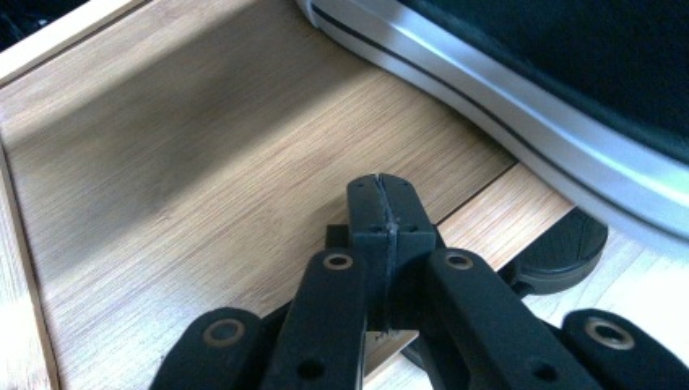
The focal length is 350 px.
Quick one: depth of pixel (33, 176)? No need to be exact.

Maybe 15 cm.

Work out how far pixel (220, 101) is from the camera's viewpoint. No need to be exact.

The camera is 15 cm from pixel (220, 101).

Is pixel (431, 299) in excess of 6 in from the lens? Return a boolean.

false

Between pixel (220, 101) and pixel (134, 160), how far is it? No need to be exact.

It comes to 4 cm.

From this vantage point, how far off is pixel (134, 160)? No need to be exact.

That's 14 cm.

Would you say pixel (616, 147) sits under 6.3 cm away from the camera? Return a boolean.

false

